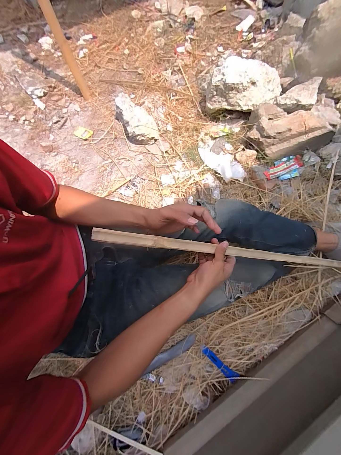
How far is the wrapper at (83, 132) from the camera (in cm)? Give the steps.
Endpoints: (75, 130), (91, 137)
True size ≈ 10.0 cm
Size in the image = √((91 - 75)² + (137 - 130)²) = 17 px
Focal length ≈ 190 px
Distance from the camera = focal length · true size / size in the image = 190 · 10.0 / 17 = 111.8 cm
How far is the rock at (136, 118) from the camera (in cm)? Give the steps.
Endpoints: (122, 92), (148, 145)
True size ≈ 32.2 cm
Size in the image = √((148 - 122)² + (145 - 92)²) = 59 px
Distance from the camera = focal length · true size / size in the image = 190 · 32.2 / 59 = 103.7 cm
